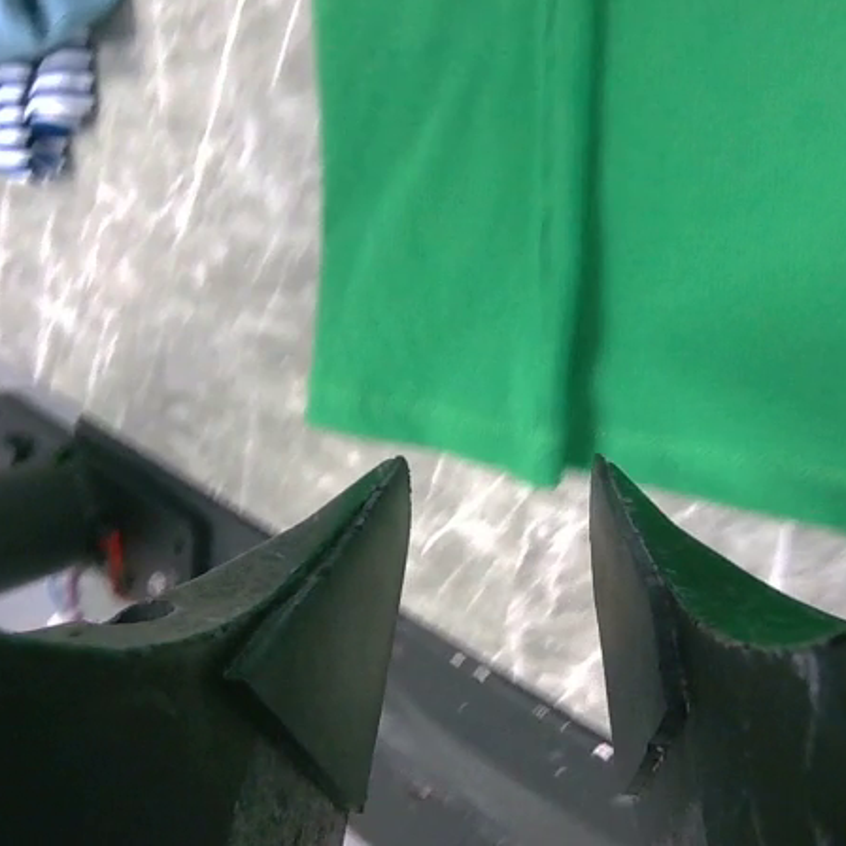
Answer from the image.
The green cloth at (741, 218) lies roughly 10.1 centimeters from the fingertips.
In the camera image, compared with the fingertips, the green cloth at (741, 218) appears higher.
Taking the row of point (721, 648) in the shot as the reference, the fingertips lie above it.
